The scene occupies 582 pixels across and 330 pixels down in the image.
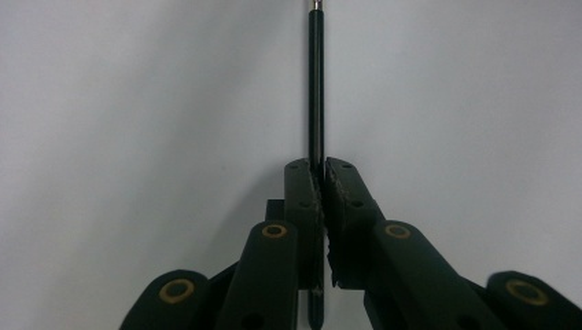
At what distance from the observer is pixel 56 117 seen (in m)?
0.11

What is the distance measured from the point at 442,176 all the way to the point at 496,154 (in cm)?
2.2

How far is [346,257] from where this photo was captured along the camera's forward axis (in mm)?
71

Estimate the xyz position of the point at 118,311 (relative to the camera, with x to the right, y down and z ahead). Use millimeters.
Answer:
(-60, 52, 104)

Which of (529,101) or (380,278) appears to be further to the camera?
(529,101)

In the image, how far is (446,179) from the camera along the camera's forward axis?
0.361ft

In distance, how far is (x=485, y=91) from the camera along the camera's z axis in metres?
0.11

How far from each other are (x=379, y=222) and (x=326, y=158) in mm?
41

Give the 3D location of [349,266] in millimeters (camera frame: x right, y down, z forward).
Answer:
(15, 25, 72)

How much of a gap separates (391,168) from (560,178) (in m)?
0.07

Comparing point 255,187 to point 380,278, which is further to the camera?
point 255,187

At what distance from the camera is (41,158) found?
106 millimetres

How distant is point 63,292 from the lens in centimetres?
10.4

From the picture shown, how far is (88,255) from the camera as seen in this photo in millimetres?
105

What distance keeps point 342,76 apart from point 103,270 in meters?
0.11

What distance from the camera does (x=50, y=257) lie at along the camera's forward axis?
0.343 ft

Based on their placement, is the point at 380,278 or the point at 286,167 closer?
the point at 380,278

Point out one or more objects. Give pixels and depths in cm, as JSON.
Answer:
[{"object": "thin black wand", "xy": [316, 88], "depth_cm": 10.9}]
